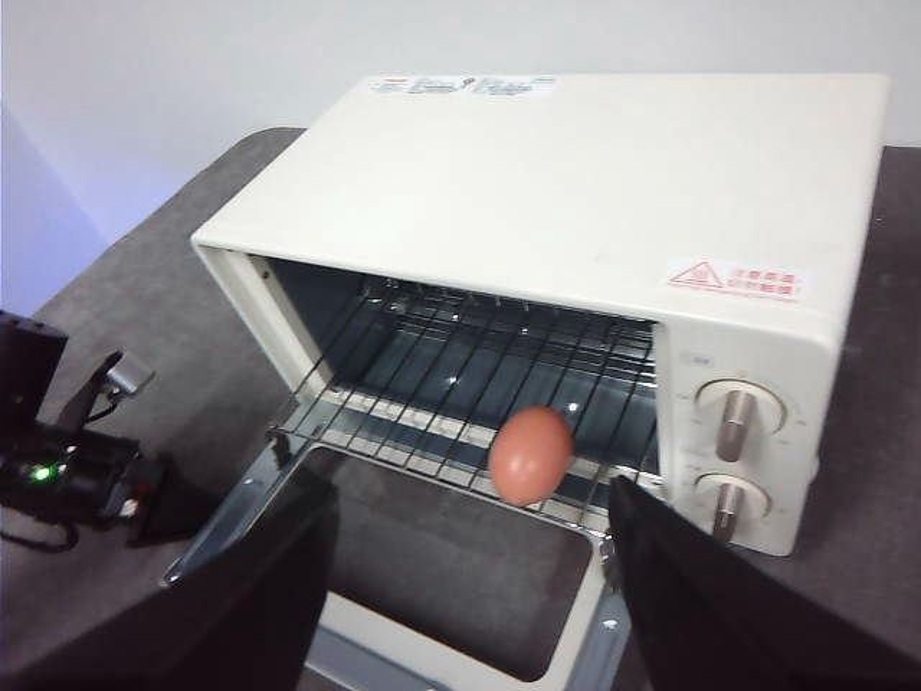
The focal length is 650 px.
Operator: How far is it, along the gripper's heading, from the fingertips to the egg?
Robot: Still 8.1 in.
Operator: Shift the hand to face the oven: how much over and up or down?
Robot: Approximately 2.8 in right and 0.1 in up.
Operator: On which side, left or right, of the fingers is the egg?
Robot: The egg? right.
Operator: How far does the arm still need to advance before the fingertips are even with the oven?
Robot: Approximately 7.5 in.
